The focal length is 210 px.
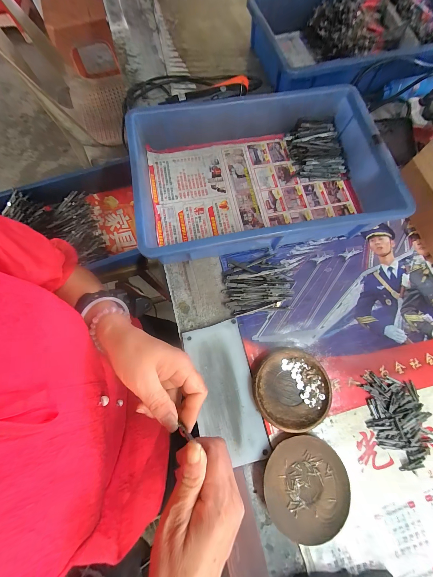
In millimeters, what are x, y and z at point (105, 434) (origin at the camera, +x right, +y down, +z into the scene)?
(-117, 155, 220)

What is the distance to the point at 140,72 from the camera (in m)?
0.516

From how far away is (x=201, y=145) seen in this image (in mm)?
440

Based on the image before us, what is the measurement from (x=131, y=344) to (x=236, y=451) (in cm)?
22.2

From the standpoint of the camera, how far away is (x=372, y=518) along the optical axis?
0.928ft

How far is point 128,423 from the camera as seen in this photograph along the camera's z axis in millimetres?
315

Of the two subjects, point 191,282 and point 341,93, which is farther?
point 341,93

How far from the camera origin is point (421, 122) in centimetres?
45.0

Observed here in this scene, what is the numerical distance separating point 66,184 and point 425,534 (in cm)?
98.5

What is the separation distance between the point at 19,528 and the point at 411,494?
45.4 centimetres

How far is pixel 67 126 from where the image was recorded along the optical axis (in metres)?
0.668

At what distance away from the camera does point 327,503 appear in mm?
282

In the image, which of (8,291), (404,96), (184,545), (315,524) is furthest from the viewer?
(404,96)

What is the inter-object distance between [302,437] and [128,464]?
0.260 meters

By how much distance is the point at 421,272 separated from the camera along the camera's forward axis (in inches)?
15.15

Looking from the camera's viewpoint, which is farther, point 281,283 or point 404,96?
point 404,96

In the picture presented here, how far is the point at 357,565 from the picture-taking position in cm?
26.9

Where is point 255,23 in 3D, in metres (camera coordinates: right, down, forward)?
(0.096, -0.659, 0.519)

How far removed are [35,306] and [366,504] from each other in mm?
474

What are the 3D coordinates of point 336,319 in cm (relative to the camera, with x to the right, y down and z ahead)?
(20.6, 5.3, 35.7)

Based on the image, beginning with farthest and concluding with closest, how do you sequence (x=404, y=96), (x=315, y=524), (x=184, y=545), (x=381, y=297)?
(x=404, y=96), (x=381, y=297), (x=315, y=524), (x=184, y=545)

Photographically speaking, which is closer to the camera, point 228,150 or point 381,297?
point 381,297

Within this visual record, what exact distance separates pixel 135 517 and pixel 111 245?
0.574 metres
